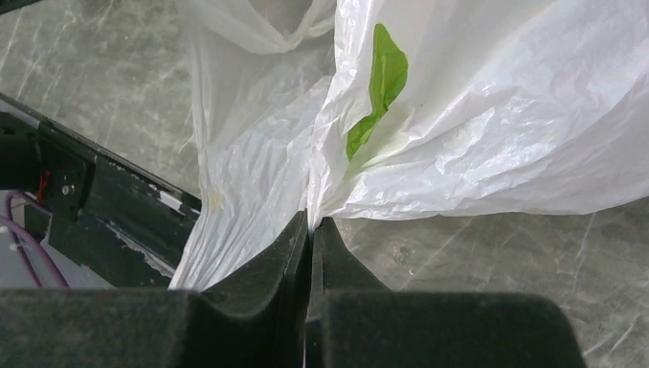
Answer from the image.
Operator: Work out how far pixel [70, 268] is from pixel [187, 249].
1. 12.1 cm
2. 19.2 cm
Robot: 2. 19.2 cm
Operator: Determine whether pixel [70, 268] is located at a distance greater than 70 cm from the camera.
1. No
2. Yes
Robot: 1. No
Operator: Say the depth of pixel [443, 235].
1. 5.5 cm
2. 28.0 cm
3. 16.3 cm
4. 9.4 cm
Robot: 2. 28.0 cm
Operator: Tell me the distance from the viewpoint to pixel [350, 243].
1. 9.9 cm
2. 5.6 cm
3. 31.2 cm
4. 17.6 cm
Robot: 3. 31.2 cm
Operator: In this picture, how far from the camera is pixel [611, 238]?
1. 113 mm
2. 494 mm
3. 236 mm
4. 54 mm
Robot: 3. 236 mm
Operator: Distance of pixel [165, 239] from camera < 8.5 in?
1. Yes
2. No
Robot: 2. No
